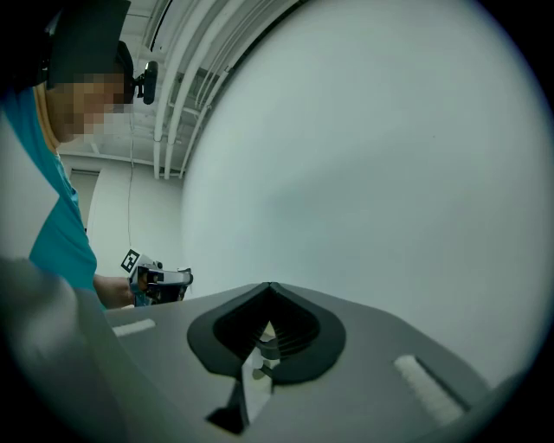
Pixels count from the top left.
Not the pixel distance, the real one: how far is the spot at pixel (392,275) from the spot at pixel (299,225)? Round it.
15 cm
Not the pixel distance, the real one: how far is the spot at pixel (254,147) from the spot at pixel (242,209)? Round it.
19 cm
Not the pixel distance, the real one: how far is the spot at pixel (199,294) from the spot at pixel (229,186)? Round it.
76 cm
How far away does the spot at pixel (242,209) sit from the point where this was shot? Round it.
37 cm
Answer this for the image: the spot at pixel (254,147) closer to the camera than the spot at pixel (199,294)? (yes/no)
Yes
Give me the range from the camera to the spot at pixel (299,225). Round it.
22 cm
